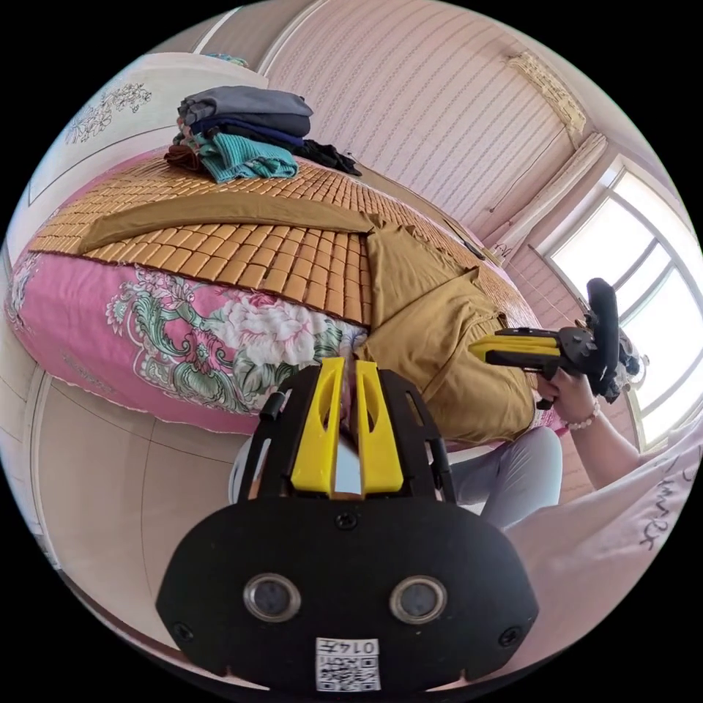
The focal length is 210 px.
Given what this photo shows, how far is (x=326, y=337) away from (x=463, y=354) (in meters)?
0.254

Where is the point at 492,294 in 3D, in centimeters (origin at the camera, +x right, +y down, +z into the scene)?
(57.8, -26.9, 72.4)

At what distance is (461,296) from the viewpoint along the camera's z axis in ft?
1.533

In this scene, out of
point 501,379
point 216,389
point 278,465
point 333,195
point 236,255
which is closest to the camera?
point 278,465

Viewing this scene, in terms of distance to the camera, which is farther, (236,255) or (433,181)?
(433,181)

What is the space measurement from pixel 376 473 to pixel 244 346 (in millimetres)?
180

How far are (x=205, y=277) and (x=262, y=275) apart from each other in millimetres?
70

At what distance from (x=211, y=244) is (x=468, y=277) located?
719 mm

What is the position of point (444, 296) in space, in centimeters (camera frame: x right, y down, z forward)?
(20.0, -13.7, 41.8)

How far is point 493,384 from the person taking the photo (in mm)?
347

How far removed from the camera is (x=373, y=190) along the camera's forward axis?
2.648ft

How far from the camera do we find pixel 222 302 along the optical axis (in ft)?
0.630

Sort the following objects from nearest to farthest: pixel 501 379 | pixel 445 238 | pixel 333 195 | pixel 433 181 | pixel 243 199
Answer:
pixel 243 199 → pixel 501 379 → pixel 333 195 → pixel 445 238 → pixel 433 181

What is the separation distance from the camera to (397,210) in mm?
748

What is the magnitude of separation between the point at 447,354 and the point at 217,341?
31.2 centimetres

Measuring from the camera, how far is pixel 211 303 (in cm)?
18.6

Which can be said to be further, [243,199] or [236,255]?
[243,199]

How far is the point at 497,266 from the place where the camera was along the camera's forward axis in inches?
53.97

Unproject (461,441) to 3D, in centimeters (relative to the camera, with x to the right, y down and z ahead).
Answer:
(21.8, 16.8, 36.6)

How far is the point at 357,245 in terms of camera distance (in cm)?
37.5

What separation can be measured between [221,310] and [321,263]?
0.543 feet

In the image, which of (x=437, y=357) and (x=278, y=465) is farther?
(x=437, y=357)

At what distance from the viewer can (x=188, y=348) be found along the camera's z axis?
0.547ft
